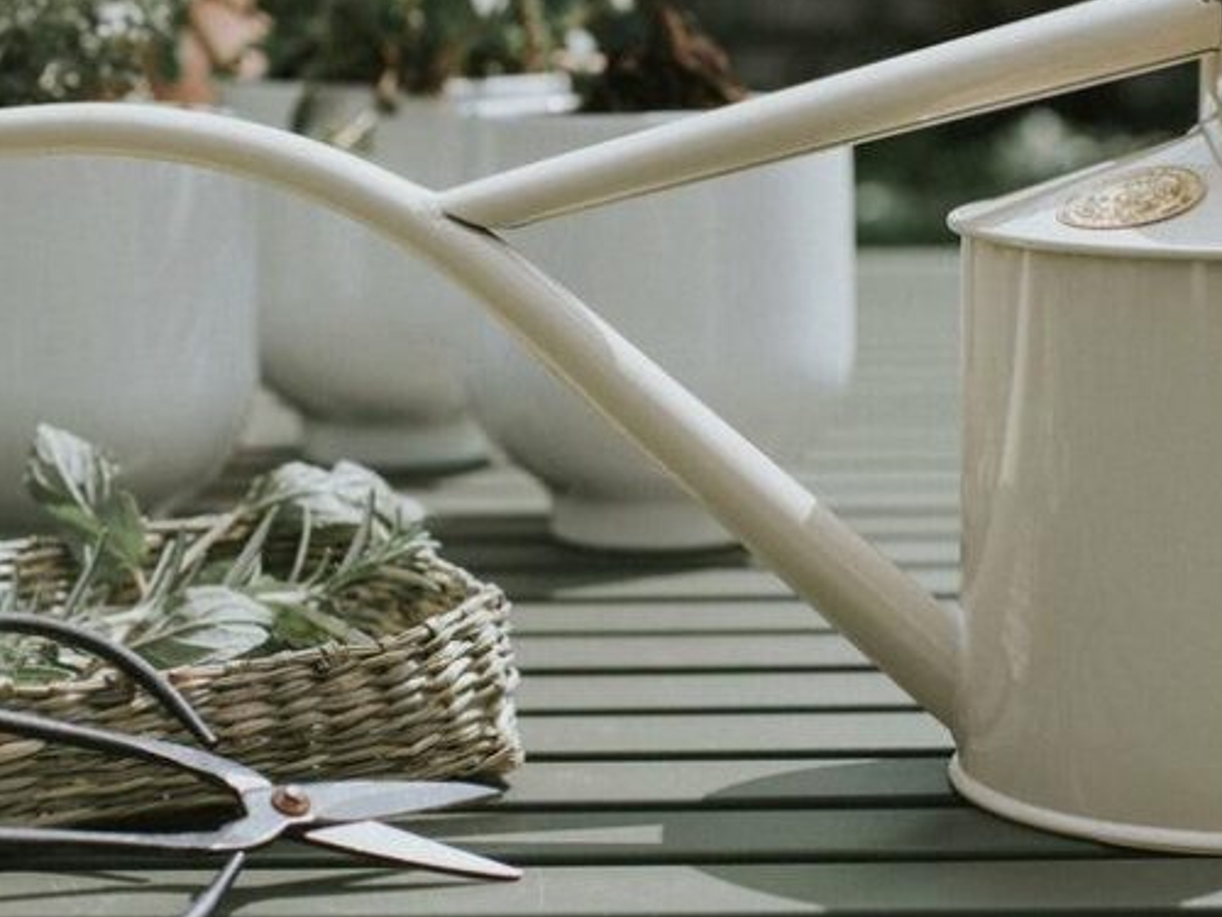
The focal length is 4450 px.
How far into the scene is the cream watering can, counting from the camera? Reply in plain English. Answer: Along the camera's viewing axis, the cream watering can is 796 millimeters out.
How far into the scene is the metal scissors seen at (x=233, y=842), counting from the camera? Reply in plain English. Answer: Along the camera's viewing axis, the metal scissors seen at (x=233, y=842) is 799 millimeters out.
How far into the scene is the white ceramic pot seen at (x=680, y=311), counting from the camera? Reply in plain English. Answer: Along the camera's viewing axis, the white ceramic pot seen at (x=680, y=311) is 1060 millimeters out.
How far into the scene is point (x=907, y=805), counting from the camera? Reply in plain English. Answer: Along the camera's viewing axis, point (x=907, y=805) is 860 millimeters out.
